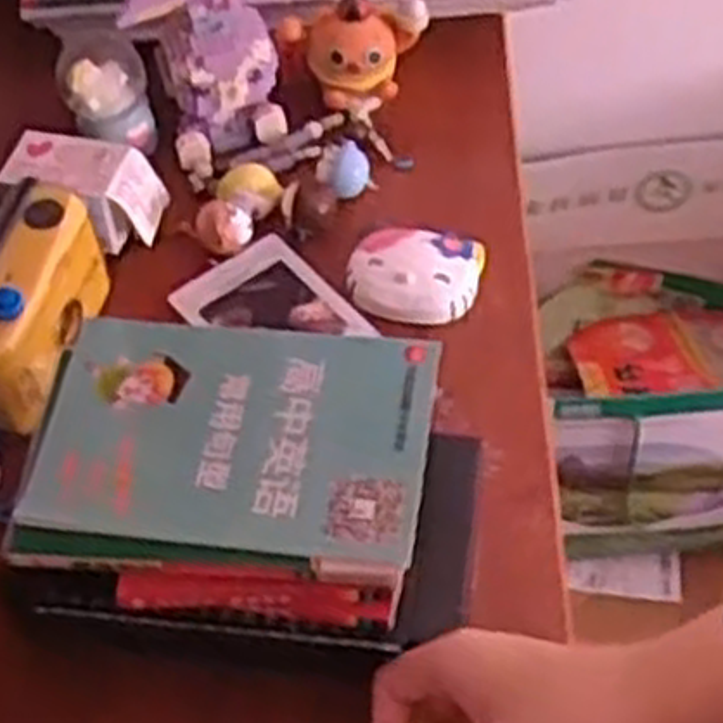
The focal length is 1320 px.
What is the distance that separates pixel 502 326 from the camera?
2.128ft

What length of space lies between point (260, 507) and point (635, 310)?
0.870 m

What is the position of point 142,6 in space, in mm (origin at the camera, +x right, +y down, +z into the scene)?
(-110, -178, 669)

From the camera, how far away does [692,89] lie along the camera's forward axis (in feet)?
3.575

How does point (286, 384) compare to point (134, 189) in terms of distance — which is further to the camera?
point (134, 189)

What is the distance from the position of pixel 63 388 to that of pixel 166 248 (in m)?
0.163

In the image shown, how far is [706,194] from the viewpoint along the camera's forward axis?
1157 millimetres

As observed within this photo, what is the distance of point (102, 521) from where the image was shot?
0.484m

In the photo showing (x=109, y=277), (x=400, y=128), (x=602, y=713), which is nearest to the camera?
(x=602, y=713)

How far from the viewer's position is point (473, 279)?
64.7cm

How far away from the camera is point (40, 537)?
48.2cm

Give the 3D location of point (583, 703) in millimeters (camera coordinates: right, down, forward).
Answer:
(74, 114, 437)

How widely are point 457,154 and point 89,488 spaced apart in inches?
13.18

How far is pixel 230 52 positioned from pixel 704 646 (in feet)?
1.311

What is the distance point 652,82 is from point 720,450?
30.4 centimetres

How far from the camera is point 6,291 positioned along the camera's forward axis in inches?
22.41

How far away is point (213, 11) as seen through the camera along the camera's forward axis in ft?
2.185

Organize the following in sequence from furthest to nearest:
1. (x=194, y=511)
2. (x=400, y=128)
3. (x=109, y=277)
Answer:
(x=400, y=128)
(x=109, y=277)
(x=194, y=511)

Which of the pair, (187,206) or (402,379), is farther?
(187,206)

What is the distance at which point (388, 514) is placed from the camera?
477mm

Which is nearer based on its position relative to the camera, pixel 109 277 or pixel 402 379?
pixel 402 379

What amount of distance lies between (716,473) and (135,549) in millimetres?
721

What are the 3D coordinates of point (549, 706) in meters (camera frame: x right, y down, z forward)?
(0.063, 0.116, 0.440)
